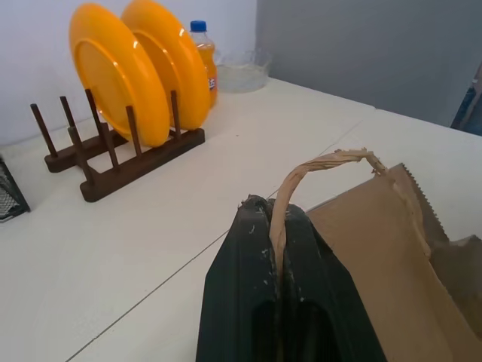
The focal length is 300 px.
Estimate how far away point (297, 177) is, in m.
0.09
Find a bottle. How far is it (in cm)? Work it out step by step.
Pixel: (206, 48)
Opposite edges: (197, 20), (217, 92)
Apparent span = √((217 - 197)² + (92 - 20)²) = 75 px
True span ≈ 13.5 cm
Depth = focal length · true span / apparent span = 300 · 13.5 / 75 = 54.0 cm
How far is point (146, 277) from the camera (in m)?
0.28
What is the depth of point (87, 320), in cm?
24.7
